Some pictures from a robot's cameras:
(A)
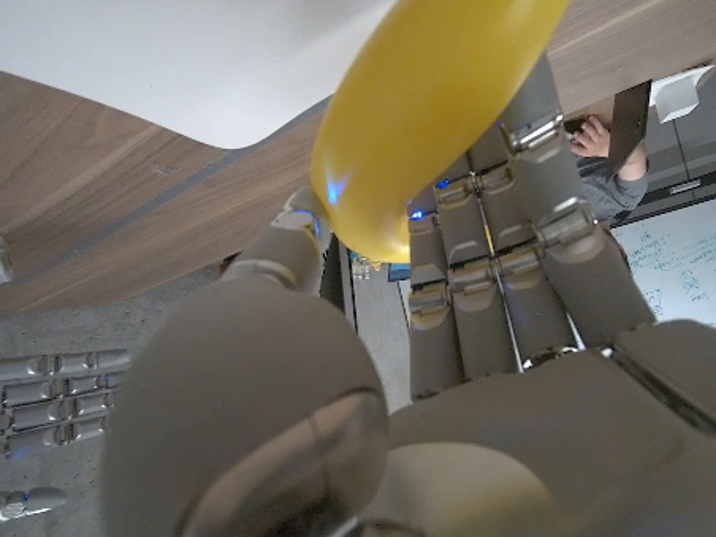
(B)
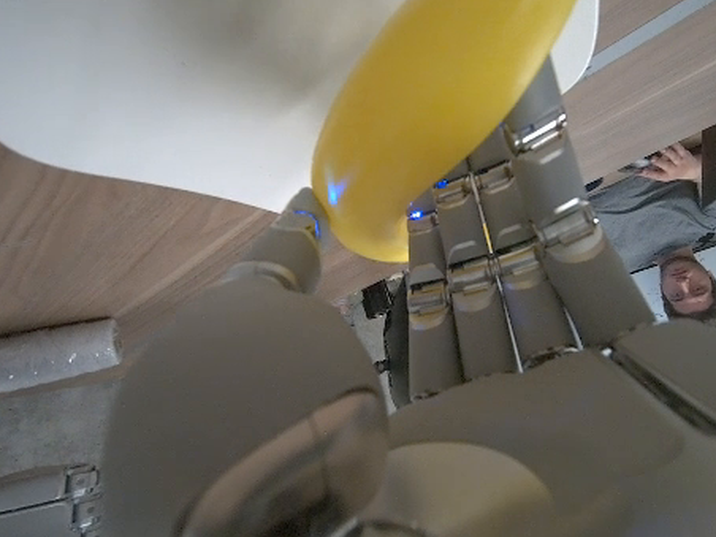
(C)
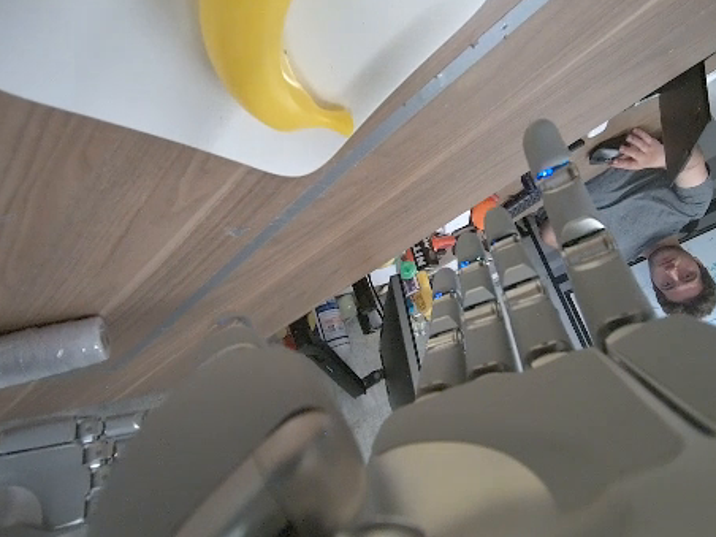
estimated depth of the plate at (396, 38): 22 centimeters
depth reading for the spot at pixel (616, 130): 81 centimeters
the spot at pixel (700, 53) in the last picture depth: 36 centimeters
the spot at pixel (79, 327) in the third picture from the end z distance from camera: 88 centimeters
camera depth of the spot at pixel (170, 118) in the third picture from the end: 27 centimeters
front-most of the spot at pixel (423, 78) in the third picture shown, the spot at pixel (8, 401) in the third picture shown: the spot at pixel (423, 78) in the third picture shown
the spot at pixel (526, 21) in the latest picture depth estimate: 26 centimeters
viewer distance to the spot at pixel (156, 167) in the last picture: 28 centimeters
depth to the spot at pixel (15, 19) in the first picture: 19 centimeters
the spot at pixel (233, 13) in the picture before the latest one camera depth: 13 centimeters
